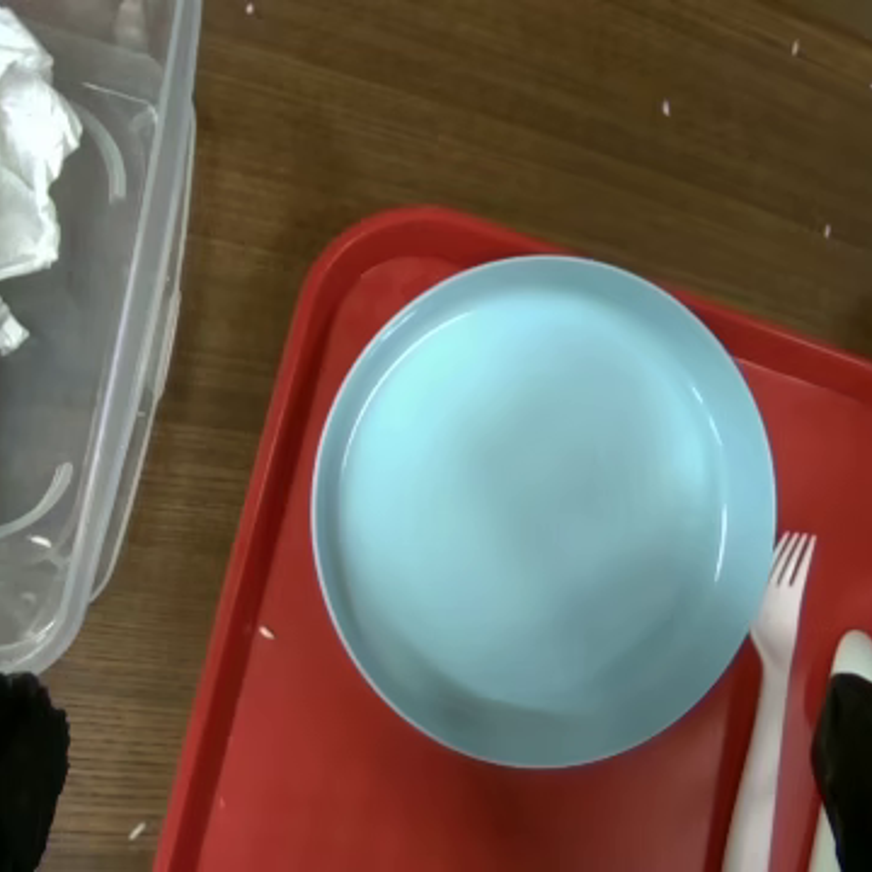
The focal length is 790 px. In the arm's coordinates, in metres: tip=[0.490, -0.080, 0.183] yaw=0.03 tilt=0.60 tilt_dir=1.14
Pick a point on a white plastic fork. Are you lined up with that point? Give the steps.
White plastic fork: at (773, 630)
Spot straight below the gripper: (279, 570)
Offset right in the image ≈ 0.202 m
Offset up in the image ≈ -0.029 m
Image right, in the arm's axes = (cos(yaw), sin(yaw)) = (cos(0.03), sin(0.03)) = (1.000, 0.030)
Image up, in the arm's axes = (-sin(yaw), cos(yaw)) = (-0.030, 1.000)
Move = offset right · image right + offset up · image up = 0.202 · (1.000, 0.030) + (-0.029) · (-0.030, 1.000) = (0.203, -0.023) m
New position = tip + move = (0.490, -0.080) + (0.203, -0.023) = (0.693, -0.103) m
Length of the move = √(0.203² + (-0.023)²) = 0.204 m
Lined up (within 0.02 m)? 0.204 ≥ 0.02, so no
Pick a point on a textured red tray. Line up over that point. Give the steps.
Textured red tray: at (318, 788)
Spot straight below the gripper: (279, 570)
Offset right in the image ≈ 0.015 m
Offset up in the image ≈ -0.076 m
Image right, in the arm's axes = (cos(yaw), sin(yaw)) = (cos(0.03), sin(0.03)) = (1.000, 0.030)
Image up, in the arm's axes = (-sin(yaw), cos(yaw)) = (-0.030, 1.000)
Move = offset right · image right + offset up · image up = 0.015 · (1.000, 0.030) + (-0.076) · (-0.030, 1.000) = (0.017, -0.076) m
New position = tip + move = (0.490, -0.080) + (0.017, -0.076) = (0.507, -0.156) m
Length of the move = √(0.017² + (-0.076)²) = 0.078 m
Lined up before the move (within 0.02 m)? 0.078 ≥ 0.02, so no
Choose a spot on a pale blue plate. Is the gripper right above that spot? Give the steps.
Pale blue plate: at (548, 500)
Spot straight below the gripper: (279, 570)
Offset right in the image ≈ 0.101 m
Offset up in the image ≈ 0.026 m
Image right, in the arm's axes = (cos(yaw), sin(yaw)) = (cos(0.03), sin(0.03)) = (1.000, 0.030)
Image up, in the arm's axes = (-sin(yaw), cos(yaw)) = (-0.030, 1.000)
Move = offset right · image right + offset up · image up = 0.101 · (1.000, 0.030) + 0.026 · (-0.030, 1.000) = (0.100, 0.029) m
New position = tip + move = (0.490, -0.080) + (0.100, 0.029) = (0.590, -0.051) m
Length of the move = √(0.100² + 0.029²) = 0.104 m
Lined up (within 0.02 m)? 0.104 ≥ 0.02, so no
